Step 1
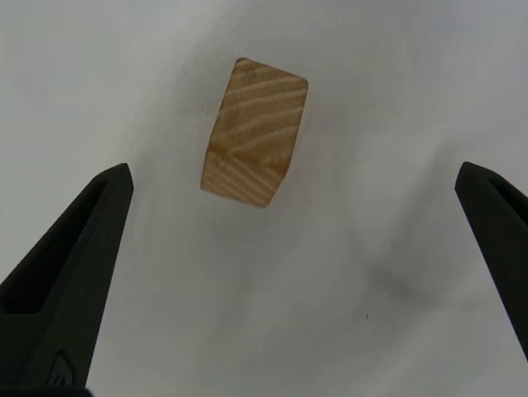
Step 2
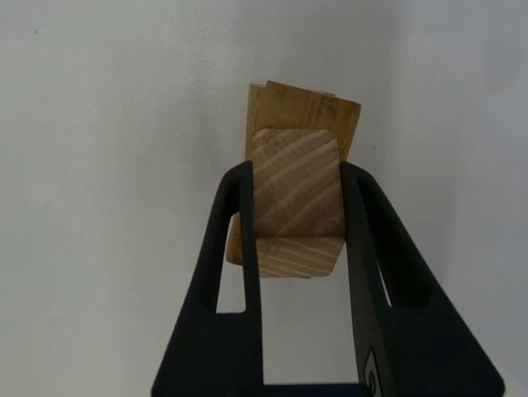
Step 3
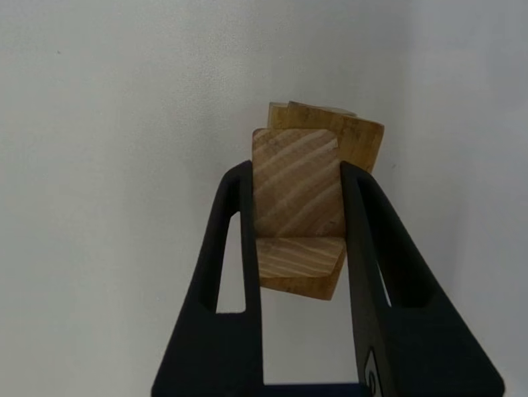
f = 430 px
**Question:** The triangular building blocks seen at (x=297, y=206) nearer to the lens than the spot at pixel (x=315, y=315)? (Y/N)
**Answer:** Y

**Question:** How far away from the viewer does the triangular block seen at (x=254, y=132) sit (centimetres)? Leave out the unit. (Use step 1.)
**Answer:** 13.2

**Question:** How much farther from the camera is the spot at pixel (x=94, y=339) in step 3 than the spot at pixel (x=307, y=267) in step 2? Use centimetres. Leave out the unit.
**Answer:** 7.0

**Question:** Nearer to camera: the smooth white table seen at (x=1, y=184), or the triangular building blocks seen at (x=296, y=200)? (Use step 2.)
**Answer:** triangular building blocks

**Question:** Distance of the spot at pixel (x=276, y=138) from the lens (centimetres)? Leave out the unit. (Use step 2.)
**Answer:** 12.1

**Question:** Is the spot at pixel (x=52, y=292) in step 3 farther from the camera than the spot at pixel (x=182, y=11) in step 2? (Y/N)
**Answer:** Y

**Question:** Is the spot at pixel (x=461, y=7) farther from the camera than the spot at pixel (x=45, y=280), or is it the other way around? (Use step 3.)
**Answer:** spot at pixel (x=45, y=280)

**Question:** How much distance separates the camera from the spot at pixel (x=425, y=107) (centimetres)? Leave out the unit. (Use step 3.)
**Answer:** 16.9

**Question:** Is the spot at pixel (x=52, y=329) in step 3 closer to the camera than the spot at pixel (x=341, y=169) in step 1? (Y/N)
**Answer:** N

